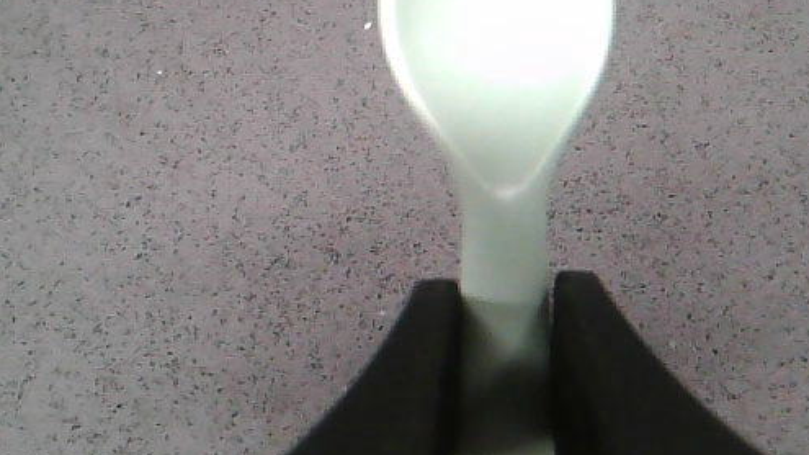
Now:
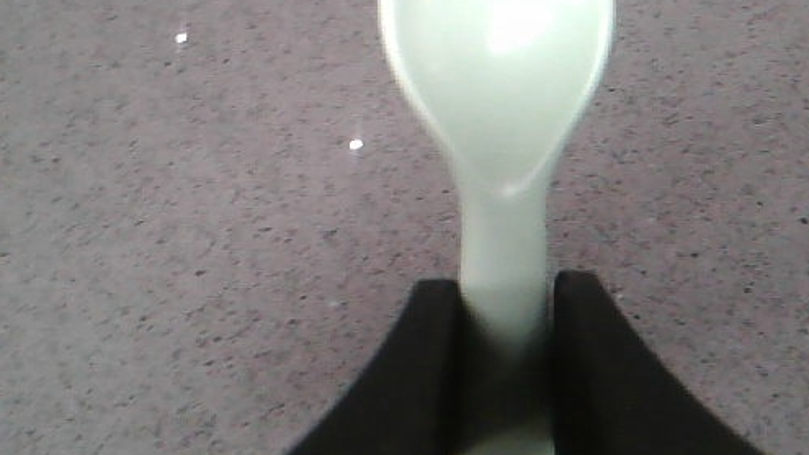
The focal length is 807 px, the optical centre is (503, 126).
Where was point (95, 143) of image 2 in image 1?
hidden
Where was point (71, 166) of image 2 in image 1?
hidden
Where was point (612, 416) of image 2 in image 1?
on the gripper
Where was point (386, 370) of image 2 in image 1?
on the gripper
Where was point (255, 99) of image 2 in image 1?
[650, 12]
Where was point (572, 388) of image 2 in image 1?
on the gripper
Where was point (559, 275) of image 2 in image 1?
on the gripper
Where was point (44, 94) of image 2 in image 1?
out of view
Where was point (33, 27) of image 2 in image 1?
out of view
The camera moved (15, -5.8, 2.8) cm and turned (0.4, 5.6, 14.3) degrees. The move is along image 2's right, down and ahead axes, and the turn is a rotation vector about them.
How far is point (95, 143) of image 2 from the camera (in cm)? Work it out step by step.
In image 1: hidden, so can't triangulate
Estimated depth ≈ 41.5 cm
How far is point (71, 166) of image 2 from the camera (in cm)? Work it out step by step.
In image 1: hidden, so can't triangulate
Estimated depth ≈ 41.0 cm
